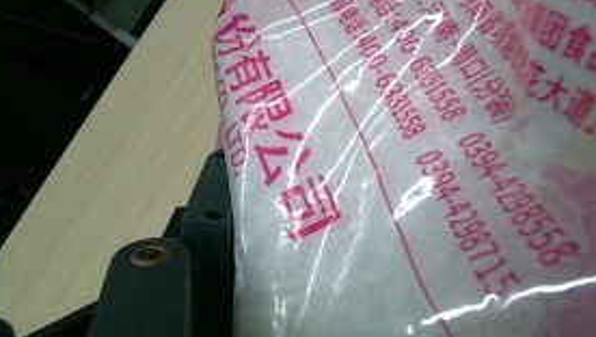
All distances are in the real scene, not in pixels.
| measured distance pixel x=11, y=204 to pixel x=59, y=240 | 1.330 meters. |
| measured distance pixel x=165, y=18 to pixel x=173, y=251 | 0.408 meters. |
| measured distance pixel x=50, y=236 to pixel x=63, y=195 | 0.039 meters. |
